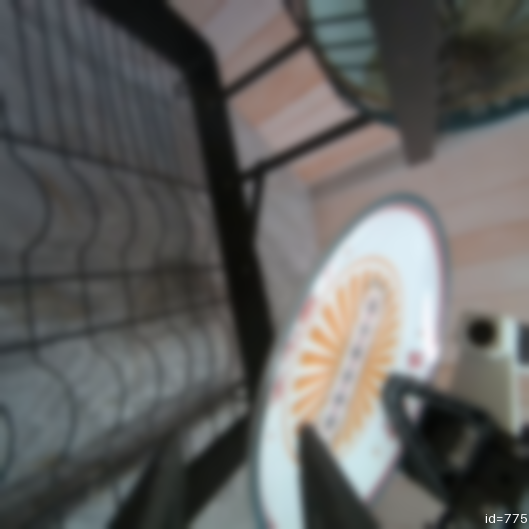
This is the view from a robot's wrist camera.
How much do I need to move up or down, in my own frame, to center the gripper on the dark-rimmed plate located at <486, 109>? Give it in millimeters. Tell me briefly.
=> Jog 90 millimetres up.
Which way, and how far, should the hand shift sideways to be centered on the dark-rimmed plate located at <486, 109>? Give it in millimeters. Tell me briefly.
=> It comes to 170 millimetres right.
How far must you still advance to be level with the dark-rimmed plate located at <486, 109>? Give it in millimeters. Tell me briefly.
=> Roughly 163 millimetres.
